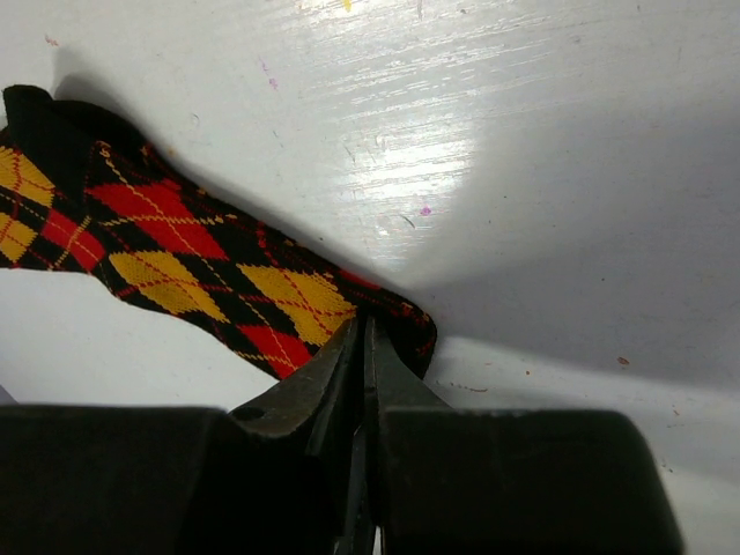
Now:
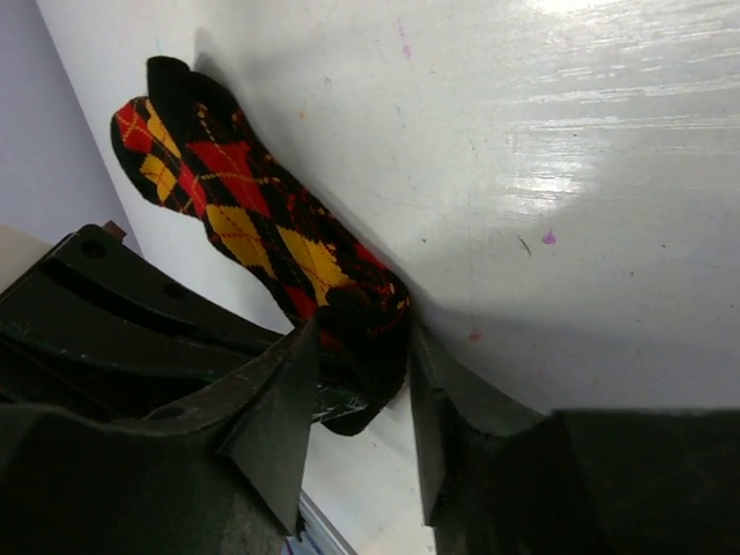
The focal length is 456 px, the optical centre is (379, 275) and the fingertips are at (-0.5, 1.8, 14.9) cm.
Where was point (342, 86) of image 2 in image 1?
[213, 120]
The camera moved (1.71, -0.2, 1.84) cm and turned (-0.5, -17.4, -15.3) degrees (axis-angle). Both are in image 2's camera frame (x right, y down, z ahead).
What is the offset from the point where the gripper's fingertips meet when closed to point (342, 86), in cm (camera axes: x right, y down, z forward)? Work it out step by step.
Same point in image 1: (213, 120)
Lens distortion: small
Without the rotation = (213, 120) rotated by (0.5, 17.4, 15.3) degrees = (401, 104)
Shift in x = 401 - 342 = 59 px
Pixels from centre = 401 - 379 = 22 px
Depth = (focal length · move right - pixels from centre · move ahead) / shift = (456 · 1.71 - 22 · 1.84) / 59 = (779.76 - 40.48) / 59 = 739.28 / 59 = 12.5 cm
Right of the camera = (x - centre x) · depth / focal length = (342 - 379) · 12.5 / 456 = -1.0 cm
Down from the camera = (y - centre y) · depth / focal length = (86 - 275) · 12.5 / 456 = -5.2 cm
From the fingertips = (right, down, depth) - fingertips = (-1.0, -5.2, 12.5) - (-0.5, 1.8, 14.9) = (-0.5, -7.0, -2.4) cm
Is that point where the fingertips would close? no
